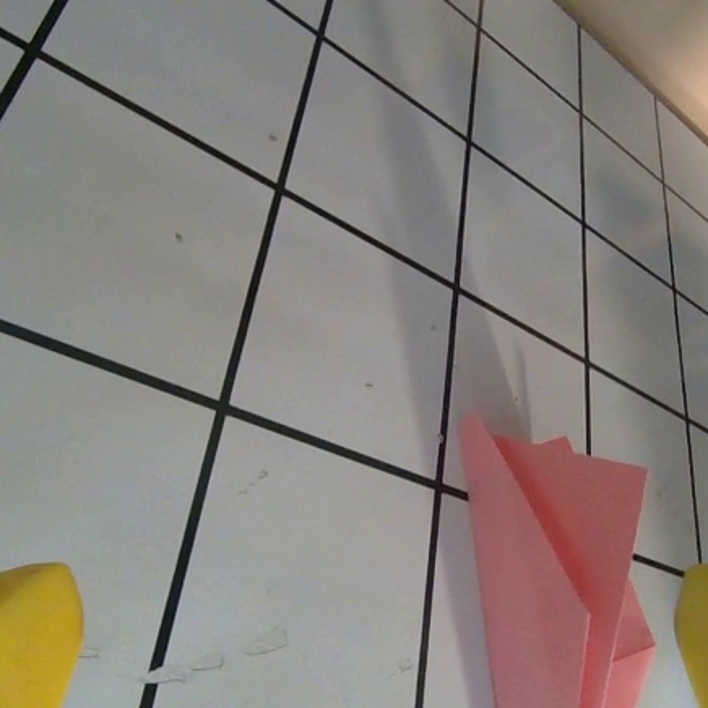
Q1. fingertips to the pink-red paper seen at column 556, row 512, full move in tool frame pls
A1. Right by 0.073 m, down by 0.096 m and forward by 0.135 m.

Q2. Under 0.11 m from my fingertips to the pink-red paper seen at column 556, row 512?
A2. No.

